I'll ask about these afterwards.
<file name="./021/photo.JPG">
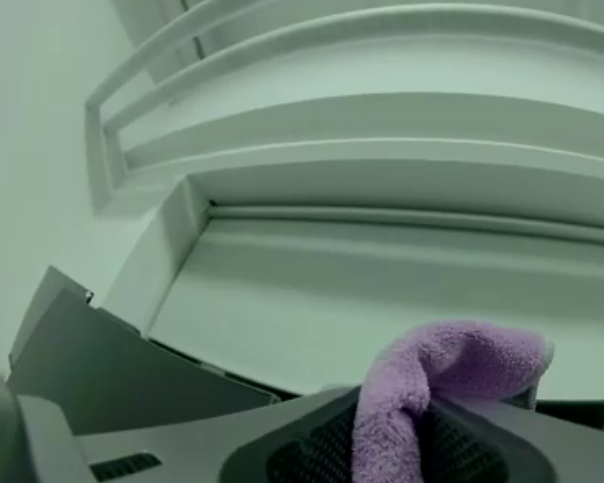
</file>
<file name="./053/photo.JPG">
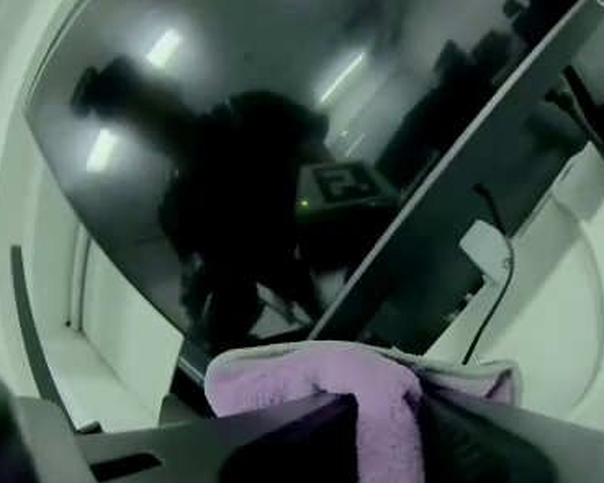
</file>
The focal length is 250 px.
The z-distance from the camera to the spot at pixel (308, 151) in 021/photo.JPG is 83.3 centimeters.
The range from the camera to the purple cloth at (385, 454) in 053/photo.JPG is 7.0 centimeters.
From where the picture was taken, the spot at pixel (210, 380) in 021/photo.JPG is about 20.8 centimeters away.
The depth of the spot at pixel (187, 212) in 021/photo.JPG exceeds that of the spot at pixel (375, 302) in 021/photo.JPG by 48.4 centimeters.
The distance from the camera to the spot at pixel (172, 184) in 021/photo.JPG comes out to 111.6 centimeters.
